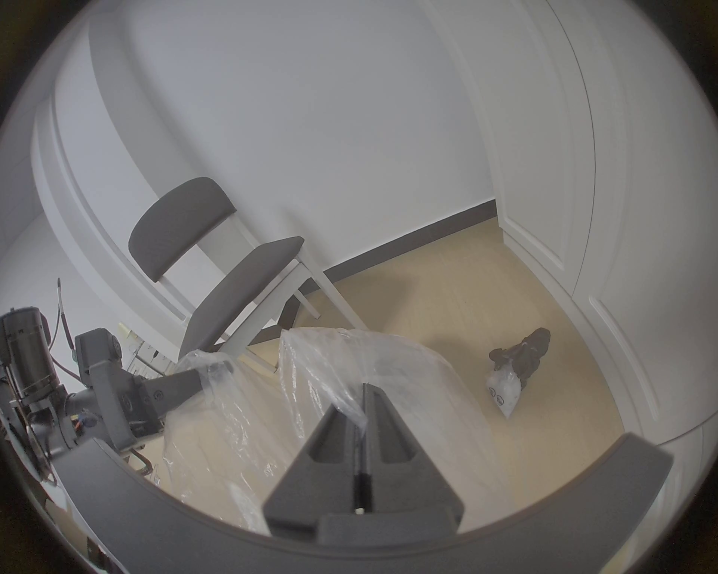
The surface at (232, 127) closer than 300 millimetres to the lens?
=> Nope.
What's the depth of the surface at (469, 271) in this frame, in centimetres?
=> Its depth is about 66.7 centimetres.
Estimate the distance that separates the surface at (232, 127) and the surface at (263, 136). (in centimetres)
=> My estimate is 15.3 centimetres.
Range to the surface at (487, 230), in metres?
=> It's roughly 0.764 metres from the lens.
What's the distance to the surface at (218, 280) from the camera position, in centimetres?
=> 72.7 centimetres.
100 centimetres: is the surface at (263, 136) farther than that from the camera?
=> Nope.
